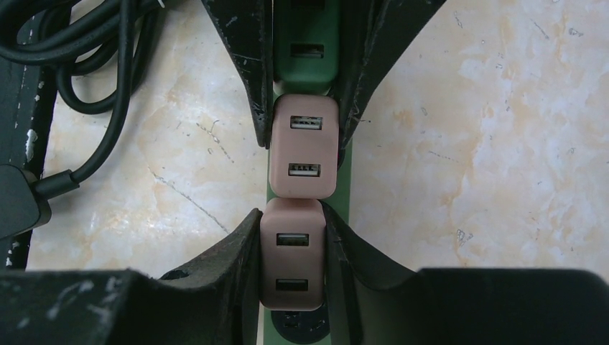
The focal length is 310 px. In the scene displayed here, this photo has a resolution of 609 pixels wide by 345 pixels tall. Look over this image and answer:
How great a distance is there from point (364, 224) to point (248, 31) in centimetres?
14.9

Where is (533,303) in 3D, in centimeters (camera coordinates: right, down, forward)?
(2.4, 1.4, 3.2)

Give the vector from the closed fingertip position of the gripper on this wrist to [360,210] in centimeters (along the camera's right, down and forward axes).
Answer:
(3.9, 0.2, 5.1)

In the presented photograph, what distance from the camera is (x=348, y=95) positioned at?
10.7cm

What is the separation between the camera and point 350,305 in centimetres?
8.1

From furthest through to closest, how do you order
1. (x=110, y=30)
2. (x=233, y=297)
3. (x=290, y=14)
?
1. (x=110, y=30)
2. (x=290, y=14)
3. (x=233, y=297)

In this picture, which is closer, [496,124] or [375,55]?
[375,55]

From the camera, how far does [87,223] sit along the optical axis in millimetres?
186

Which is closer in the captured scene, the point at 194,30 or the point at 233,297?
the point at 233,297

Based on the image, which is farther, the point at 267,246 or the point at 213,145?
the point at 213,145

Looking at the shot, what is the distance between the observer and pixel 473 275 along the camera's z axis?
0.03 meters

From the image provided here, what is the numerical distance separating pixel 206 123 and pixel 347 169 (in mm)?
89

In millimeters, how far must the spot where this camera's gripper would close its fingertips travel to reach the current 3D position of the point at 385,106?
97

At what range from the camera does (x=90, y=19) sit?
15.6 cm

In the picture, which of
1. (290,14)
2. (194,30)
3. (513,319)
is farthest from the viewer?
(194,30)

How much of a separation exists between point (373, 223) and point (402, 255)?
0.03 metres

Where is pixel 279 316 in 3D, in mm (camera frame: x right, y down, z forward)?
(-14, 75, 163)

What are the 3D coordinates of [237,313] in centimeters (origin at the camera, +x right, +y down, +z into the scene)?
(-1.9, 3.9, 8.6)

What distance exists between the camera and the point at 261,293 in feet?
0.39

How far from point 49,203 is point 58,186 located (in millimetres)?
32

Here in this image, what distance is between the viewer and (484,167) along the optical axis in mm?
205

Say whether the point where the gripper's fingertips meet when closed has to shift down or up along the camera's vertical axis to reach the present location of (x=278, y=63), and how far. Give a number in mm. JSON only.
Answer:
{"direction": "up", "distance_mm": 62}

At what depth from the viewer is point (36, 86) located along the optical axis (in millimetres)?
177

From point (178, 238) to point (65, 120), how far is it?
0.10m

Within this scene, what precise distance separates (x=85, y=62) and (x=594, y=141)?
325 millimetres

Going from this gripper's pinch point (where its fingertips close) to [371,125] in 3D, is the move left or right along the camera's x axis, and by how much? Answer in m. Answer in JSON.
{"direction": "right", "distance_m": 0.046}

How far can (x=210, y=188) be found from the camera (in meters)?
0.19
